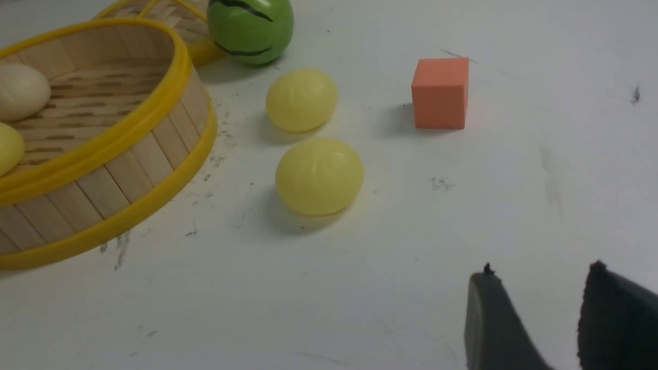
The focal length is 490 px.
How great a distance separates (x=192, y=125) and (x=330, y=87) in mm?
102

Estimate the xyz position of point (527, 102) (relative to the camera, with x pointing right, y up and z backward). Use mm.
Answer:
(137, 57, -339)

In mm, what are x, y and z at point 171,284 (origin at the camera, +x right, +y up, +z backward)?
(-92, -58, -293)

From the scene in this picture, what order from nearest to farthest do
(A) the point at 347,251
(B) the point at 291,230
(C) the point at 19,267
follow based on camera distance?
1. (A) the point at 347,251
2. (B) the point at 291,230
3. (C) the point at 19,267

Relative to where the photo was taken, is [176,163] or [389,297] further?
[176,163]

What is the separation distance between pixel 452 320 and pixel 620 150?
15.2 cm

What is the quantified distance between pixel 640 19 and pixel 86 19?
0.616m

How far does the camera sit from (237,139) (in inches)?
15.11

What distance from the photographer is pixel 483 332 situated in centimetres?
8.8

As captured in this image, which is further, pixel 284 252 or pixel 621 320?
pixel 284 252

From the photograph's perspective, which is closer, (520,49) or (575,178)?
(575,178)

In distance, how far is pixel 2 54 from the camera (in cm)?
42.7

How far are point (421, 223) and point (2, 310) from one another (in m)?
0.259

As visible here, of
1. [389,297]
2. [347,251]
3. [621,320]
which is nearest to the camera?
[621,320]

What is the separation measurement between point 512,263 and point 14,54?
0.430 meters

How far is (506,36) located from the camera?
1.325ft

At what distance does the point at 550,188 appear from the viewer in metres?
0.280

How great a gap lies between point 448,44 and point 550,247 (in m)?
0.221

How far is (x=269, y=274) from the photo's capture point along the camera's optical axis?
281mm

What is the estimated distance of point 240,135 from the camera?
0.387m

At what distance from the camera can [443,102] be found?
12.69 inches

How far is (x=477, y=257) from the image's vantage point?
0.259 m

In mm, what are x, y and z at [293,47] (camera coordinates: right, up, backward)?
(-34, 130, -472)
